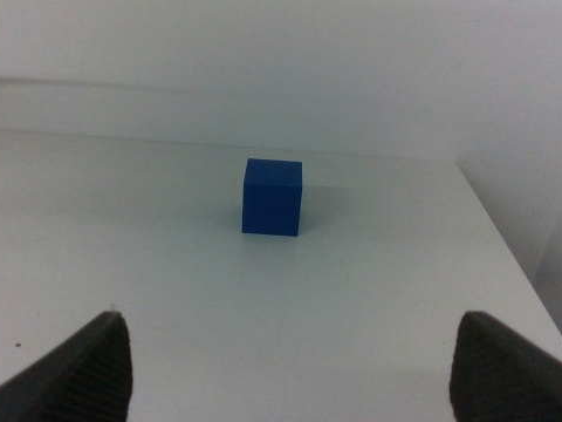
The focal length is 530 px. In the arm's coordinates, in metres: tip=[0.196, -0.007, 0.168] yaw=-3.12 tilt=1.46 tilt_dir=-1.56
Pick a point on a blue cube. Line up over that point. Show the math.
Blue cube: at (272, 196)
Going straight down, the gripper lands: below the picture
Error right in the picture ≈ 0.006 m
Error up in the picture ≈ 0.324 m
Picture right, in the arm's axes = (cos(yaw), sin(yaw)) = (cos(-3.12), sin(-3.12)) = (-1.000, -0.022)
Picture up, in the arm's axes = (-sin(yaw), cos(yaw)) = (0.022, -1.000)
Move = error right × picture right + error up × picture up = 0.006 × (-1.000, -0.022) + 0.324 × (0.022, -1.000) = (0.001, -0.324) m
Target = tip + move = (0.196, -0.007) + (0.001, -0.324) = (0.197, -0.331) m
Distance to move = √(0.001² + (-0.324)²) = 0.324 m
Lined up before moving (within 0.02 m)? 0.324 ≥ 0.02, so no
